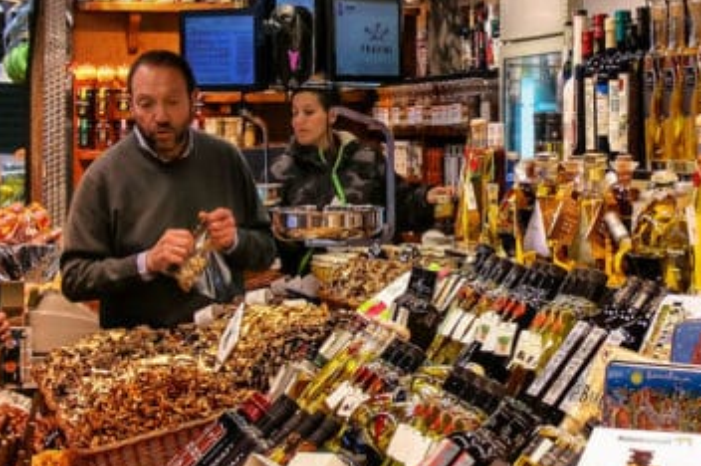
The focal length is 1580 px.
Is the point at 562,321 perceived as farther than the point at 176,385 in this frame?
No

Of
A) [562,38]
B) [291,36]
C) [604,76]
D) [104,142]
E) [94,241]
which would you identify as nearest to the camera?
[604,76]

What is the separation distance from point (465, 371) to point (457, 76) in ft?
18.9

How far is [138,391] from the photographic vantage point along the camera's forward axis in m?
3.93

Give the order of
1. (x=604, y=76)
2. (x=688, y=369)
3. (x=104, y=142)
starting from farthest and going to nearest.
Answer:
(x=104, y=142) → (x=604, y=76) → (x=688, y=369)

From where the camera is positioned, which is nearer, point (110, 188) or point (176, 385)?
point (176, 385)

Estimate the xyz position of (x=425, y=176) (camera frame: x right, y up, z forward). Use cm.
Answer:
(45, 34, 939)

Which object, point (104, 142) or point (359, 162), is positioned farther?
point (104, 142)

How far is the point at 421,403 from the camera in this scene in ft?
9.40

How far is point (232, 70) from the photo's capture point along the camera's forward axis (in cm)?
837

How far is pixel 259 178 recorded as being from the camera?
7.80 metres

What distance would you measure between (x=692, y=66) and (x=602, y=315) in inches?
29.3

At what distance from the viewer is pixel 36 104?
10993 mm

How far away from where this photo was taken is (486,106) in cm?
774

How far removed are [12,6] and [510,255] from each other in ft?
30.8

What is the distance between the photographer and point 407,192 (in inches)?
335

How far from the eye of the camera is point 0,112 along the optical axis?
13.5 m

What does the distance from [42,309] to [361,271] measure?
189 centimetres

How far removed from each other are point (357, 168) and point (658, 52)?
4085 mm

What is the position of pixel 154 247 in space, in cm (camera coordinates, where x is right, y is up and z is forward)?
(-63, -5, 515)

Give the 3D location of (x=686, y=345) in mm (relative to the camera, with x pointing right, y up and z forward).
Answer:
(507, -170, 2352)

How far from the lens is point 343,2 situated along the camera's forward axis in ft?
26.3

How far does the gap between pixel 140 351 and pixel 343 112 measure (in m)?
3.04
